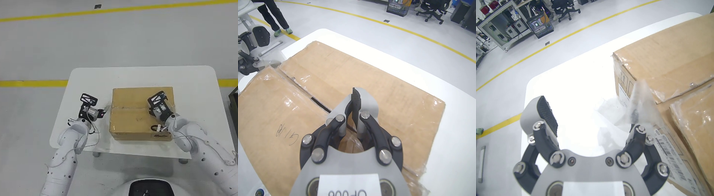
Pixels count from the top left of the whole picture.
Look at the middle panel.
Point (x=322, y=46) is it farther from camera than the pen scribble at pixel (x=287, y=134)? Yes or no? yes
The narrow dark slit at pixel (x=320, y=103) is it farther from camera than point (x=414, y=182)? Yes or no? yes
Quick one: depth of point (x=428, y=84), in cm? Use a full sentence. The distance between the lens and point (x=428, y=84) is 34.4 cm.
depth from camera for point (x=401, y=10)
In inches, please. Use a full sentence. In this image, the depth of point (x=401, y=10) is roughly 78.0 in.
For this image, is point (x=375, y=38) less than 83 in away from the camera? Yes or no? yes
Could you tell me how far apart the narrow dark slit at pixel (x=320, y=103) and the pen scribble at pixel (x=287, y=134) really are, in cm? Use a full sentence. The distance from the narrow dark slit at pixel (x=320, y=103) to the pen scribble at pixel (x=287, y=134) is 6.0 cm.
